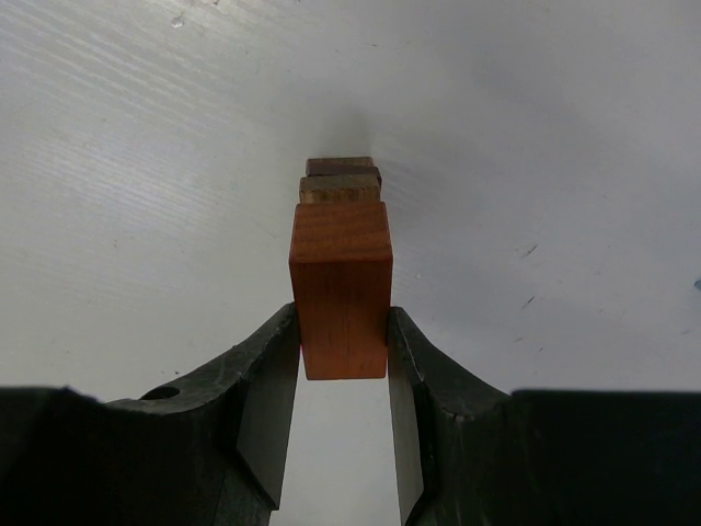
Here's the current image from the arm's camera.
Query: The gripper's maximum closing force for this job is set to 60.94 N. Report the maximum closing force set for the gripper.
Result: The maximum closing force is set to 60.94 N.
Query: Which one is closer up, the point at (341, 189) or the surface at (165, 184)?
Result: The point at (341, 189).
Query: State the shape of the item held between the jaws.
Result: It is a rectangular block with flat faces.
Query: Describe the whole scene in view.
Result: A dark gripper holds a reddish-brown wooden block between its two jaws. Browner wooden pieces are partly visible just beyond the block. The pale surface behind them has a few small marks and specks.
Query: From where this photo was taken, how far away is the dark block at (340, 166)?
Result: 0.185 m.
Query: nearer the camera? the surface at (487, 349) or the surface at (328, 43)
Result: The surface at (328, 43).
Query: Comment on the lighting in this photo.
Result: The lighting is rather dim, with a soft sheen on the pale surface toward the upper left.
